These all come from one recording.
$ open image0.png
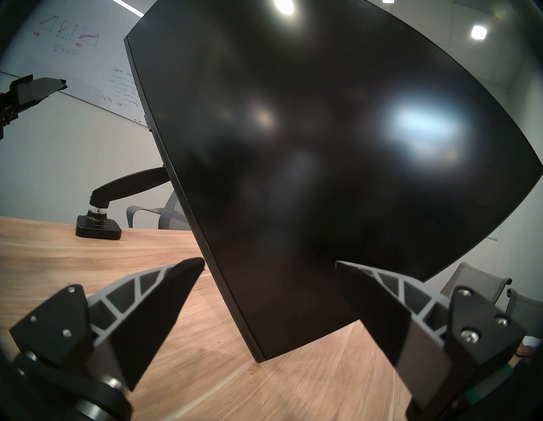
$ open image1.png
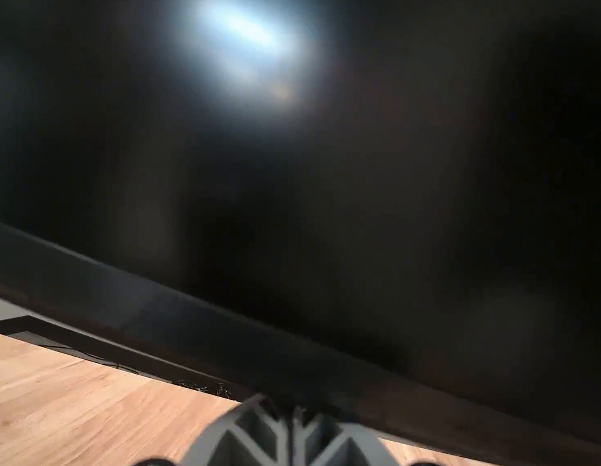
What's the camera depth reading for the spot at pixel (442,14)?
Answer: Approx. 10.7 cm
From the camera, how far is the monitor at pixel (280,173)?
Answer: Approx. 9.5 cm
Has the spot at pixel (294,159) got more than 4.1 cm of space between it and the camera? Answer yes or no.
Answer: Yes
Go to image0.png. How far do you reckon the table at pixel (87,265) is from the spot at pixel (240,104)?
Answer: Approx. 34.8 cm
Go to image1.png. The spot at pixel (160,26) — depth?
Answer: Approx. 9.1 cm
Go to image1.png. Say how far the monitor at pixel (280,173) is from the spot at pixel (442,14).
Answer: Approx. 6.4 cm
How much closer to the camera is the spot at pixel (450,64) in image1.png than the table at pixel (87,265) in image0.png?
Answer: 18.5 cm
